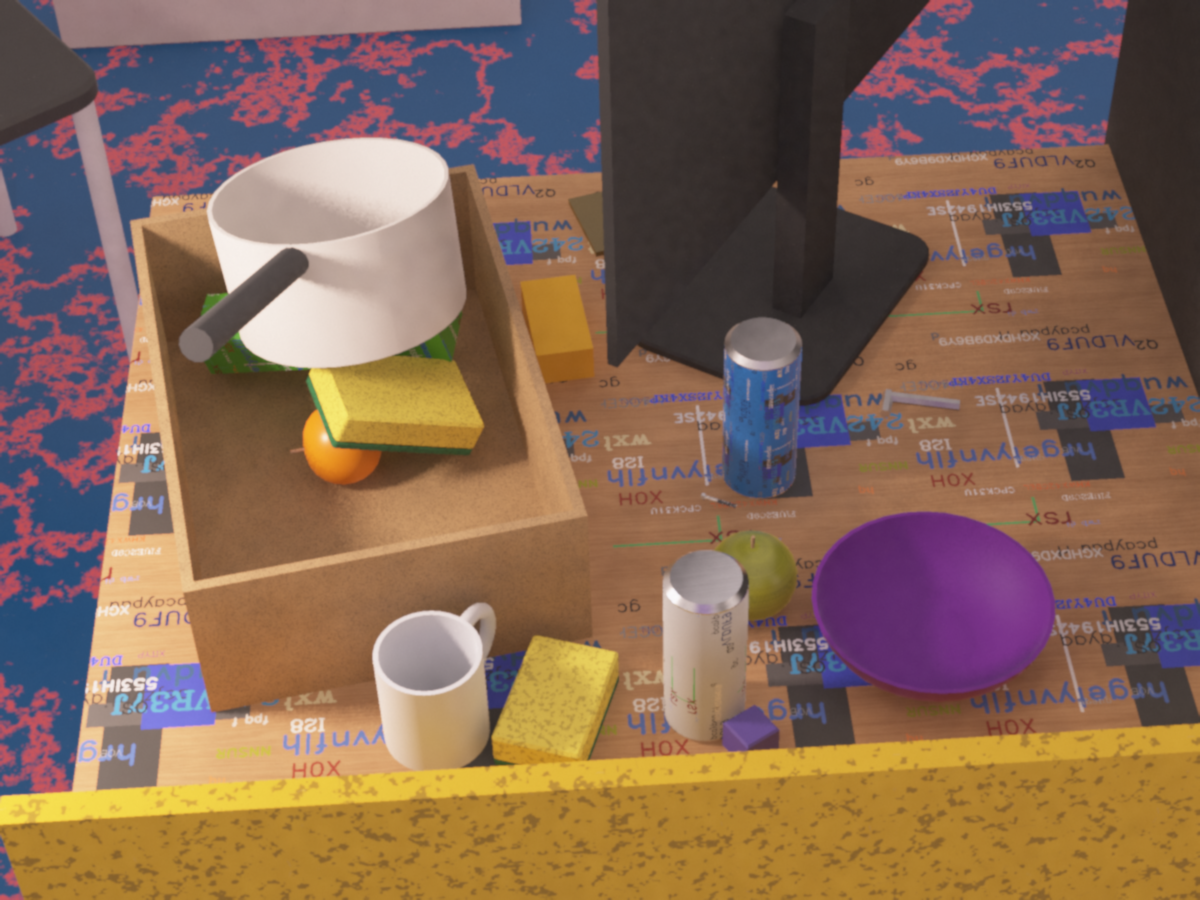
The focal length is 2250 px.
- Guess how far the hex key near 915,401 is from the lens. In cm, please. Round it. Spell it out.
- One hundred sixty-eight centimetres
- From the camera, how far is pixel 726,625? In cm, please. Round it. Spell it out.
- One hundred thirty-eight centimetres
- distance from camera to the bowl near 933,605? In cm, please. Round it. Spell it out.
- One hundred fifty-four centimetres
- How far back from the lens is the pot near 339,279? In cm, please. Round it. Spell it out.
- One hundred fifty-one centimetres
